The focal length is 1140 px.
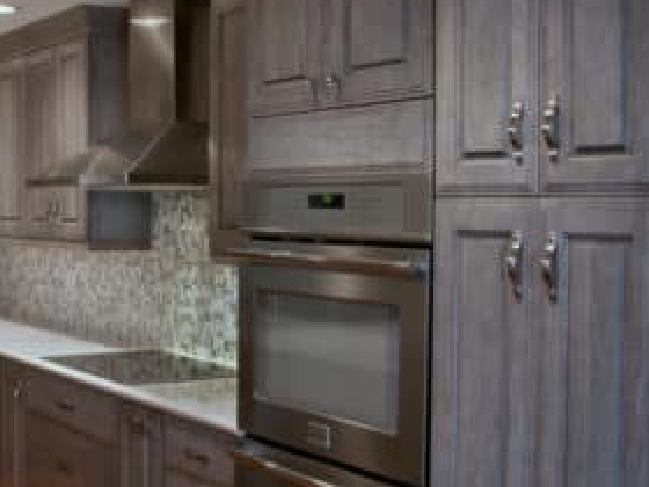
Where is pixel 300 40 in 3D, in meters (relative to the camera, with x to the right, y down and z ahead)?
(-0.07, -0.52, 2.98)

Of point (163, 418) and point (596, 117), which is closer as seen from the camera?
point (596, 117)

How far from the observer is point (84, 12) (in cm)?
471

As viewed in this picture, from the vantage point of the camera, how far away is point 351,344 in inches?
110

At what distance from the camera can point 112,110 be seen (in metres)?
4.81

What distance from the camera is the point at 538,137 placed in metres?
2.32

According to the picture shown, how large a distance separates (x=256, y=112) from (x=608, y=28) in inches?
46.5

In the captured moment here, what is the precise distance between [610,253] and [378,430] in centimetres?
78

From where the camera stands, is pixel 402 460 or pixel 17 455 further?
pixel 17 455

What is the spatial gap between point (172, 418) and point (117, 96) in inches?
69.7

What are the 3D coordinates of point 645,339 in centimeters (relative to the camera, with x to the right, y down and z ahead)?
(57, 18, 213)

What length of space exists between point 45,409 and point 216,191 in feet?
4.22

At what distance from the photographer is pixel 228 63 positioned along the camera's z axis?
372 centimetres

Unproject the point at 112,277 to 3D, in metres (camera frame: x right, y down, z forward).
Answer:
(-1.01, 0.16, 5.35)

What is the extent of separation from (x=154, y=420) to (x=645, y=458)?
192 cm

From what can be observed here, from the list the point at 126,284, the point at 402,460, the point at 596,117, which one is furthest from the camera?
the point at 126,284

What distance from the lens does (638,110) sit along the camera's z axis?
2.14 metres

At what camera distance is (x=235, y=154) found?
3.67m

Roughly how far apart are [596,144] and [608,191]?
0.09 meters

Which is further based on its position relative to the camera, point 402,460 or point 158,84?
point 158,84

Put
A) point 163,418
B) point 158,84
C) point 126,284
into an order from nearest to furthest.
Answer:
point 163,418
point 158,84
point 126,284

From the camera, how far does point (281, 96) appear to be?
304 cm

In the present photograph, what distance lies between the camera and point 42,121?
517 centimetres
